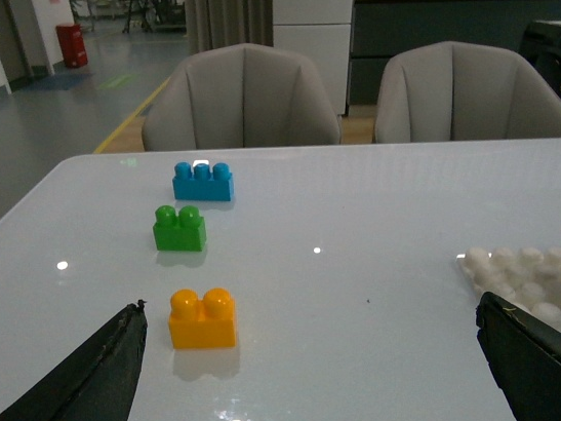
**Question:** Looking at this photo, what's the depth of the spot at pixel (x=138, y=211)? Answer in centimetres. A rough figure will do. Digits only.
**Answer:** 66

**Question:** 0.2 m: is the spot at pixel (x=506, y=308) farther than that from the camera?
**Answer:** no

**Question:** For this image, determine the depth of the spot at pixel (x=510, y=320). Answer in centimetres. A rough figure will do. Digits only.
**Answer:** 9

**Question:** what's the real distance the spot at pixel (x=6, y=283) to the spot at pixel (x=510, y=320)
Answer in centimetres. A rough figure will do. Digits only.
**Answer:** 59

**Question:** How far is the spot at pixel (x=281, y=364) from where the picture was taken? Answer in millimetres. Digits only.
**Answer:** 397

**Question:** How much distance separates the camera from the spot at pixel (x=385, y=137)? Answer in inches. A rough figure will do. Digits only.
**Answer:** 37

